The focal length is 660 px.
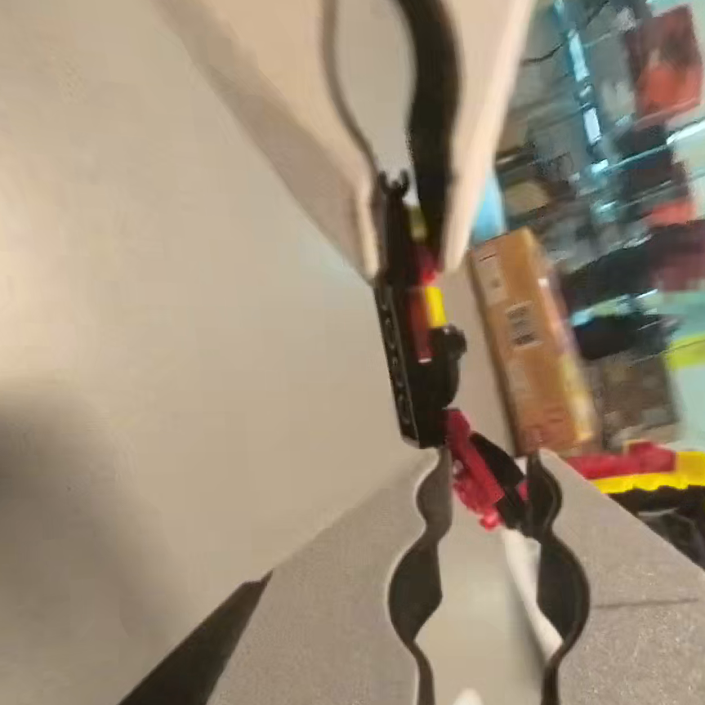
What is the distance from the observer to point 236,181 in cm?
23.2

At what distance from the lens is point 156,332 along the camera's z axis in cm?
17.3

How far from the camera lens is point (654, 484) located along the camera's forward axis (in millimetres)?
139

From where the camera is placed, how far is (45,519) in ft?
0.413

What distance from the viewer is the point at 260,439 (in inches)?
7.57

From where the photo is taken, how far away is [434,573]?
0.101m

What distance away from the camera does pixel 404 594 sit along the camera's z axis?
0.303 feet
